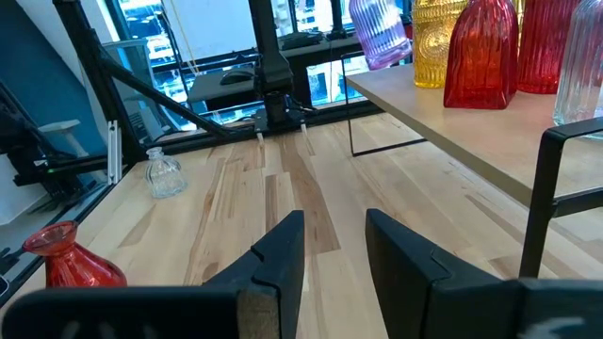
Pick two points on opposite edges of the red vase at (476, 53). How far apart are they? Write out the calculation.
True size: about 5.3 cm
Endpoints: (449, 52), (516, 55)
Size in pixels = sqrt((516 - 449)^2 + (55 - 52)^2) = 67 px
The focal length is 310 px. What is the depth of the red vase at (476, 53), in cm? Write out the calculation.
Depth = focal length * true size / size in pixels = 310 * 5.3 / 67 = 24.5 cm
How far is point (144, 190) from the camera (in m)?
0.58
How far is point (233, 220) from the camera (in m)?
0.44
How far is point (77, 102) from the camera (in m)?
2.54
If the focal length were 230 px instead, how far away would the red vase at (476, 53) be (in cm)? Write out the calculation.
Depth = focal length * true size / size in pixels = 230 * 5.3 / 67 = 18.2 cm
